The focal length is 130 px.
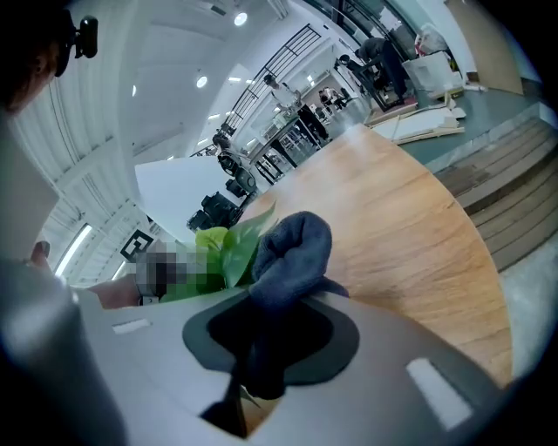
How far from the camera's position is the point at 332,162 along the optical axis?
463mm

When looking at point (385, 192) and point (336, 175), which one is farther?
point (336, 175)

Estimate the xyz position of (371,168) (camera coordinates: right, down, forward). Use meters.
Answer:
(0.232, -0.127, 0.269)

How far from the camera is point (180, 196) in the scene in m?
3.322

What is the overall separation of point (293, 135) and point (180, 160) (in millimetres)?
4183

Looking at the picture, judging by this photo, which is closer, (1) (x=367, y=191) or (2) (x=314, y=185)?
(1) (x=367, y=191)

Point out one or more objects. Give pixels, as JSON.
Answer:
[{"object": "dark grey-blue cloth", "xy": [292, 253]}]

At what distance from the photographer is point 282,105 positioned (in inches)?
82.04

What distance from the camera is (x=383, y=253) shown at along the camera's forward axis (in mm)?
148

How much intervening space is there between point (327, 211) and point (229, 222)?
10.368 ft

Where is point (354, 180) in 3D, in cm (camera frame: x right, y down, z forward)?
(19.5, -9.9, 29.5)

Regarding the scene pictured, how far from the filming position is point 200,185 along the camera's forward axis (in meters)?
4.022

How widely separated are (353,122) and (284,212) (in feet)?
9.519

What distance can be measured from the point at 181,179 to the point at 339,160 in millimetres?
4607

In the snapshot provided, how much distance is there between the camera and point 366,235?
185mm

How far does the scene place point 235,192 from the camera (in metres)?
4.914

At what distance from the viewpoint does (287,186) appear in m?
0.682

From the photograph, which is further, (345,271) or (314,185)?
(314,185)
